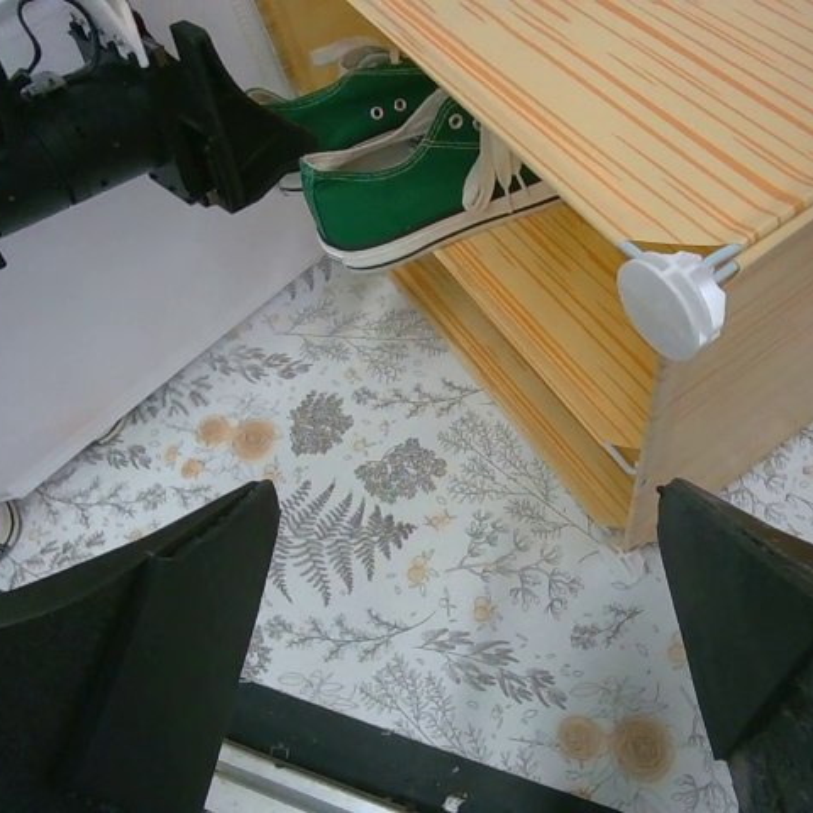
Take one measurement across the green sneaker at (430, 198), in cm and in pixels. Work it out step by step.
True span ≈ 7.7 cm
Edges: (402, 126), (448, 243)
Apparent span = √((448 - 402)² + (243 - 126)²) = 126 px
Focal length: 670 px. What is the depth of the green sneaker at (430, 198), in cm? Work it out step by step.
Depth = focal length · true span / apparent span = 670 · 7.7 / 126 = 40.9 cm
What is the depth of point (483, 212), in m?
0.43
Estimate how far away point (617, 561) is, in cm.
48.2
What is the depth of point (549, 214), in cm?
44.8
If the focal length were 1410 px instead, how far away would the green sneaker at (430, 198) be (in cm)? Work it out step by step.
Depth = focal length · true span / apparent span = 1410 · 7.7 / 126 = 86.2 cm
